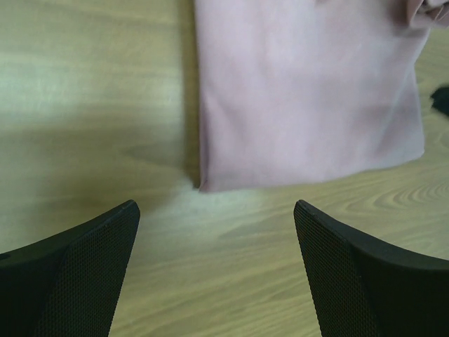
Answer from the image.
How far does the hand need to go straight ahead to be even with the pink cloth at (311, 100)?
9.2 centimetres.
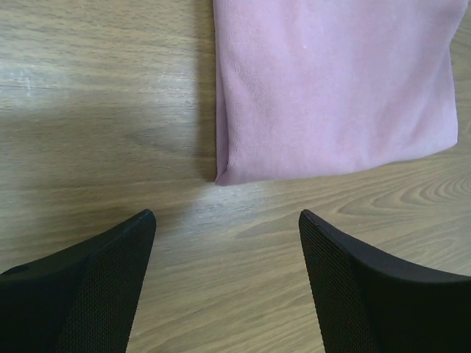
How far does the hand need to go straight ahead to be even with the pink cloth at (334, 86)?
8.4 centimetres.
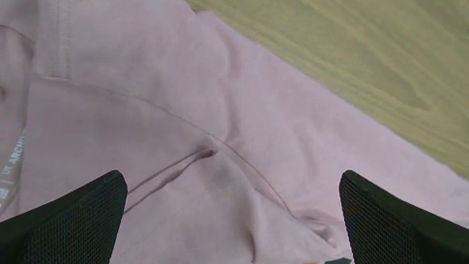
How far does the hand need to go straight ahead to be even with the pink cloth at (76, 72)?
7.0 centimetres.
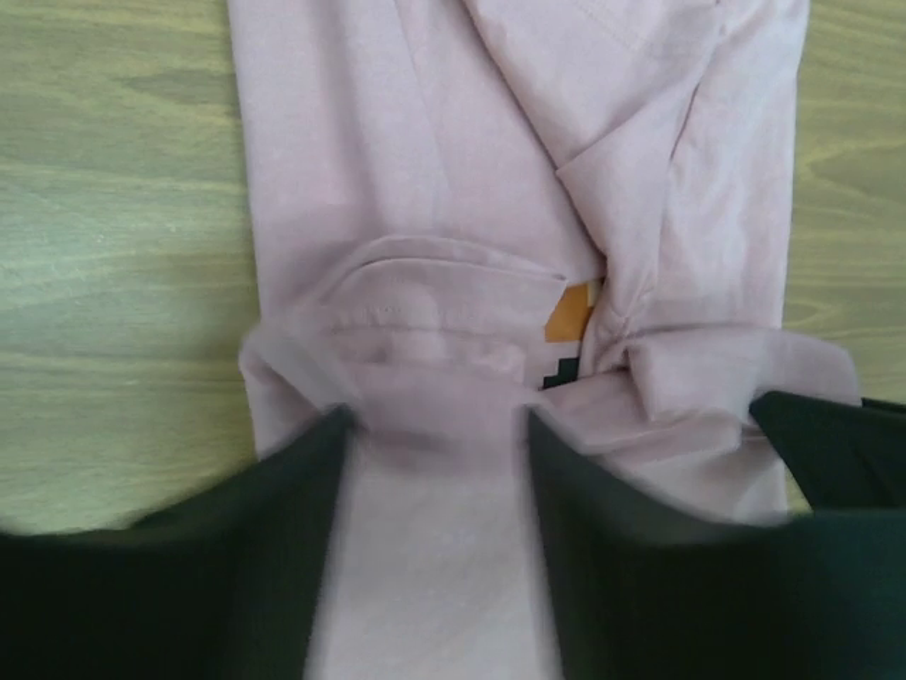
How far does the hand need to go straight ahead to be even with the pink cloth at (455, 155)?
10.1 centimetres.
